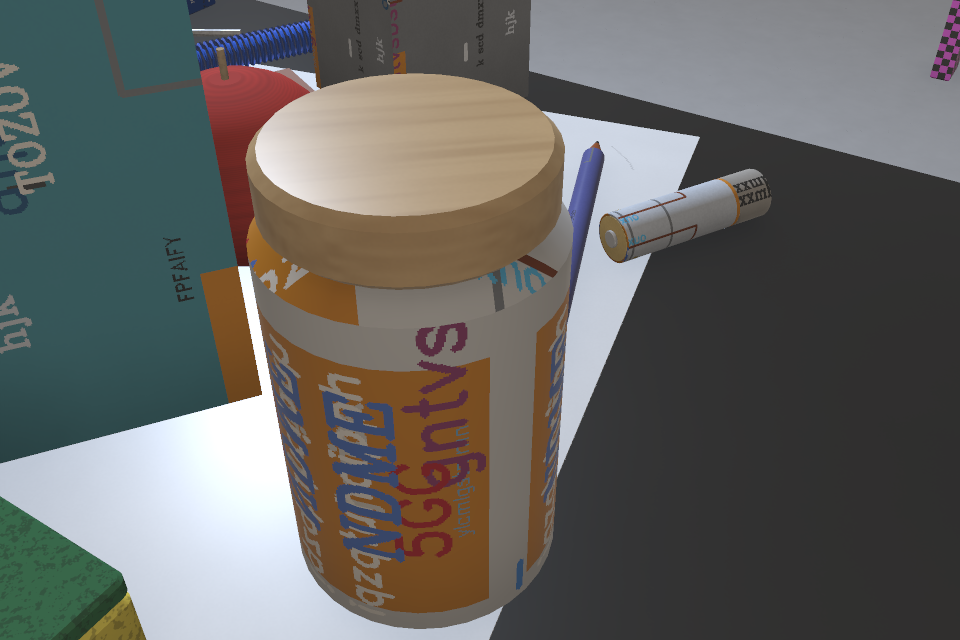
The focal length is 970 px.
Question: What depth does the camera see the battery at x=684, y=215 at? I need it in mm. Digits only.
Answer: 344

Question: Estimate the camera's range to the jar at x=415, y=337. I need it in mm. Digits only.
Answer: 170

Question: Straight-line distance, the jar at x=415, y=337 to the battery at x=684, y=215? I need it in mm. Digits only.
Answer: 198

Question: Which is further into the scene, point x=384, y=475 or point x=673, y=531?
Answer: point x=673, y=531

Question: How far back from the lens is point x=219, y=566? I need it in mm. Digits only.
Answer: 244

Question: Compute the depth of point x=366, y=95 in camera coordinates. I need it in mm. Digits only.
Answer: 195

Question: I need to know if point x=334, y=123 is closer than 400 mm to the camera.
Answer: Yes

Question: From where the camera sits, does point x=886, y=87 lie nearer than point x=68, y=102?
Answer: No

